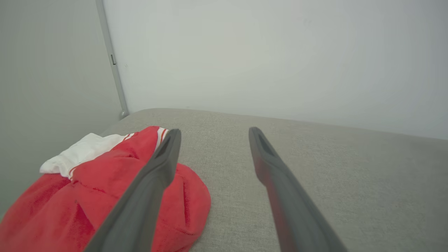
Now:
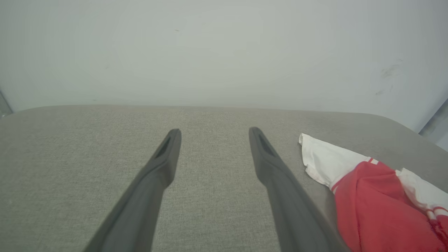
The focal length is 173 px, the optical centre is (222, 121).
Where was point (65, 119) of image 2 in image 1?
[181, 118]
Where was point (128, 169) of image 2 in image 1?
[241, 160]
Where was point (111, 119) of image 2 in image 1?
[215, 121]
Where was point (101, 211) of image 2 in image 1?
[229, 187]
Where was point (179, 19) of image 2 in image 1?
[269, 42]
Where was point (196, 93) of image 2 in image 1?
[274, 107]
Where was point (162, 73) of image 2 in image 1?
[247, 87]
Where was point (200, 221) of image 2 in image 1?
hidden
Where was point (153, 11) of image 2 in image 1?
[249, 35]
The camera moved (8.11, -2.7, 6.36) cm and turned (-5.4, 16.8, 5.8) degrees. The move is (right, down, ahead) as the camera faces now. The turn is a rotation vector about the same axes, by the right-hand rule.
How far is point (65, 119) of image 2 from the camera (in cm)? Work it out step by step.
Same point in image 1: (181, 118)
Lens distortion: too large to triangulate
Depth ≈ 33.3 cm
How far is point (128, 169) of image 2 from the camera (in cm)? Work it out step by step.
Same point in image 1: (241, 160)
Lens distortion: small
Without the rotation = (241, 160) rotated by (5.4, -16.8, -5.8) degrees = (193, 144)
Disparity in x = 193 − 128 = 65 px
Pixels from centre = 193 − 222 = -29 px
Depth = (focal length × move right − pixels from centre × move ahead) / disparity = (173 × 8.11 − (-29) × 6.36) / 65 = (1403.03 − (-184.44)) / 65 = 1587.47 / 65 = 24.4 cm
